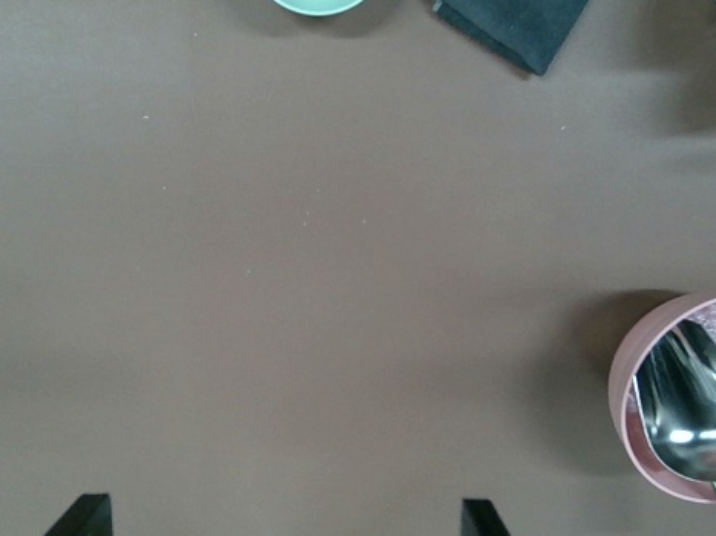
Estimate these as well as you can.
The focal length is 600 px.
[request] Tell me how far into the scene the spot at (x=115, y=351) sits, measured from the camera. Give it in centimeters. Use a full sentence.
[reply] The spot at (x=115, y=351) lies at roughly 56.4 cm from the camera.
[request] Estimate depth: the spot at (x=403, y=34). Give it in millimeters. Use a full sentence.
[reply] The distance from the camera to the spot at (x=403, y=34) is 519 mm.
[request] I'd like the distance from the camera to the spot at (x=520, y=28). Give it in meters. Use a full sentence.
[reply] Seen from the camera, the spot at (x=520, y=28) lies at a depth of 0.505 m.
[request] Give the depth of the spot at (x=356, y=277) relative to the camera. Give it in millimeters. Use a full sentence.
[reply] From the lens, the spot at (x=356, y=277) is about 562 mm away.
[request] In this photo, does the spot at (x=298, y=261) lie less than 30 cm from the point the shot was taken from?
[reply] no
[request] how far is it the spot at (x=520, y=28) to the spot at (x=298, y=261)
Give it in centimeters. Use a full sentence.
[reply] As the crow flies, the spot at (x=520, y=28) to the spot at (x=298, y=261) is 27.5 cm.
